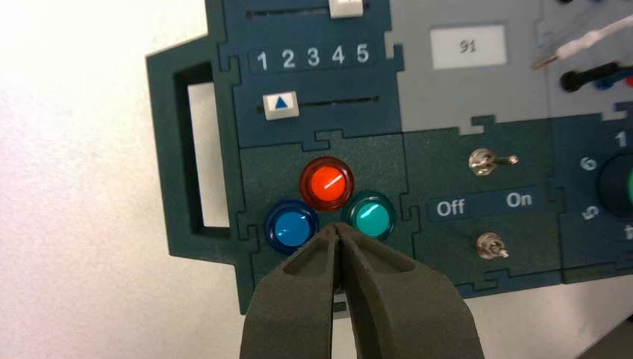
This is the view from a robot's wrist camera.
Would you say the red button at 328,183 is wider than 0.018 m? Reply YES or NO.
YES
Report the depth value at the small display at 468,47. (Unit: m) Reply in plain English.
The camera is 0.206 m from the small display at 468,47.
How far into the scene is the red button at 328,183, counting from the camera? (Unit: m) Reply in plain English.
0.191 m.
